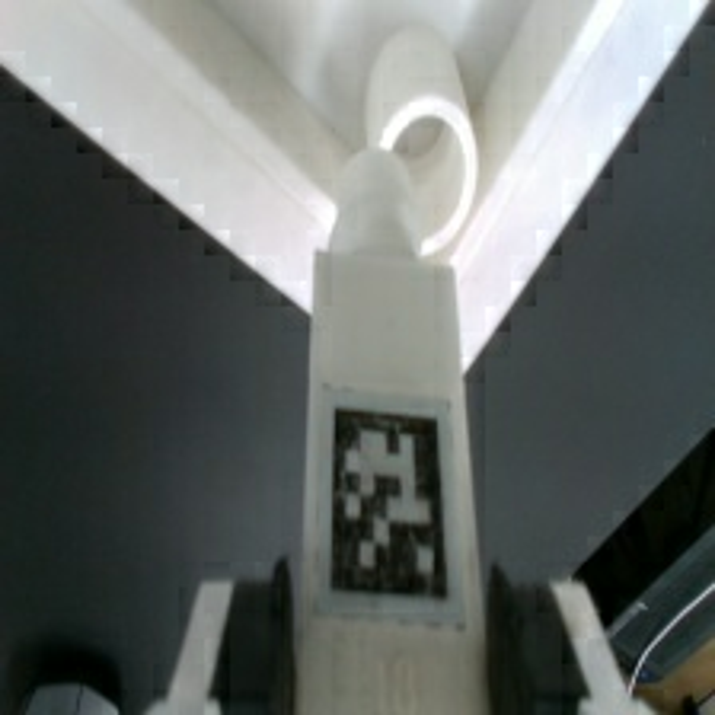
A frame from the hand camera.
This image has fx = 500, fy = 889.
> Identify whichever of the point at (499, 394) and the point at (247, 308) lies farther from the camera. Tell me briefly.
The point at (499, 394), I'd say.
> Is the point at (684, 65) more than 30 cm from where the picture was taken? True or false?
false
> I want to know how far the point at (221, 416) is from the camera. Use centimetres. Tell me briefly.
Estimated at 23.4 cm.
> Can you tell if the point at (75, 458) is more than 10 cm away from the camera? True or false?
true
> Distance of the point at (75, 458) relative to the point at (684, 65) in centimetres? Answer in a sentence.
I get 27.1 cm.
